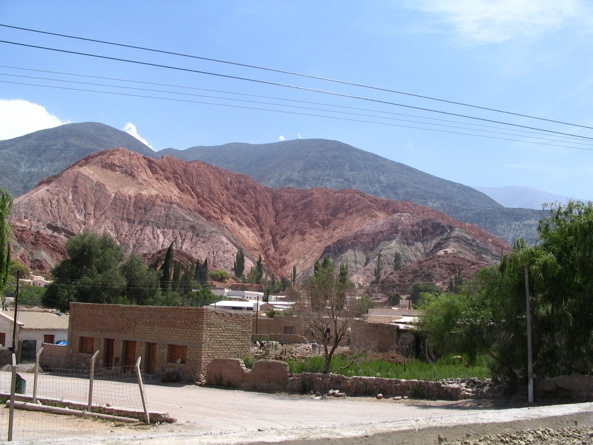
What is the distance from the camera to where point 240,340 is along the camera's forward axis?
2792 centimetres

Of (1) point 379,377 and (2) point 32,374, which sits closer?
(1) point 379,377

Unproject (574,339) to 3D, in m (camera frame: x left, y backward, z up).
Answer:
(-9.32, -18.53, -3.91)

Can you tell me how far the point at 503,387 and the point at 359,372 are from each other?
561 cm

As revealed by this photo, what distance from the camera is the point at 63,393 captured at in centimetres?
2130

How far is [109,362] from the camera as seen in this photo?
2966 centimetres

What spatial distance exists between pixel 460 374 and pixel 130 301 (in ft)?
147

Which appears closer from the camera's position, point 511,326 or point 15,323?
point 511,326

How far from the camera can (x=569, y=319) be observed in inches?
712

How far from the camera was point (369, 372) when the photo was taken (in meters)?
22.6

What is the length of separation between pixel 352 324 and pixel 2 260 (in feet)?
53.3

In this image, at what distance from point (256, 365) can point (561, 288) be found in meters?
12.5

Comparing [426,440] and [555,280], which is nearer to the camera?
[426,440]

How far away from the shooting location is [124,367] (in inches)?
1119

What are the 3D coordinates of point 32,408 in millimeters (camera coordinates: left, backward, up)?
(8169, -17094, -5753)

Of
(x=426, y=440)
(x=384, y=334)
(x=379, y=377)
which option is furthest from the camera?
(x=384, y=334)

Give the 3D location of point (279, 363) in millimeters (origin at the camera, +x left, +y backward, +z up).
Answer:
(704, -23594, -6014)

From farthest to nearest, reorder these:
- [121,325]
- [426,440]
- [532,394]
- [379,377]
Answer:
[121,325] > [379,377] > [532,394] > [426,440]

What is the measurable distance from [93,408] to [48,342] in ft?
81.9

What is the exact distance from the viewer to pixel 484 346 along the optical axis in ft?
65.8

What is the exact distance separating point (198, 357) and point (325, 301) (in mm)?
6446

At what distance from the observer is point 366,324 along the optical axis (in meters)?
32.8

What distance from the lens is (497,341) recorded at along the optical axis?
20062 mm
